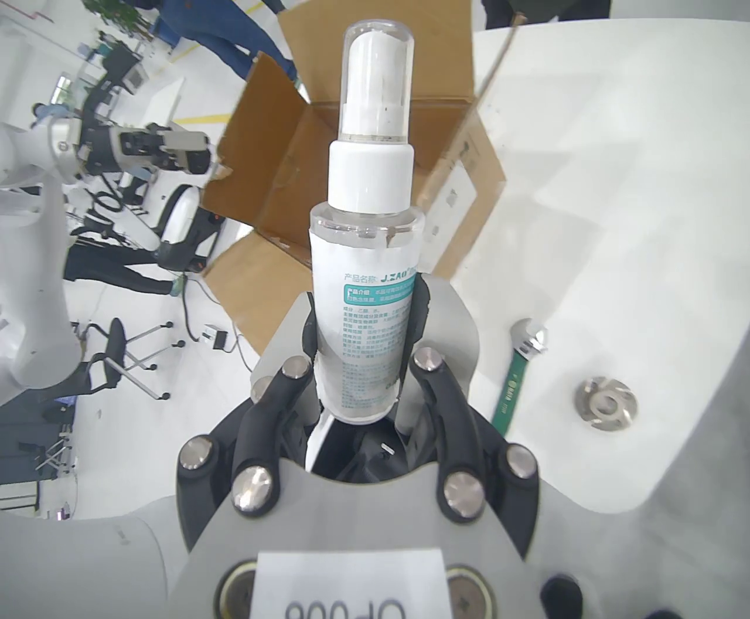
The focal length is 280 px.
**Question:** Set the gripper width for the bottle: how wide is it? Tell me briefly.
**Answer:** Probably around 37 mm.

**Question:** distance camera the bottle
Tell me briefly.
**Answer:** Estimated at 86 mm.

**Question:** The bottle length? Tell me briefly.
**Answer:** 144 mm.

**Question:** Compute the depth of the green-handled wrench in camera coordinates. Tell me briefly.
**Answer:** Looks like 338 mm.

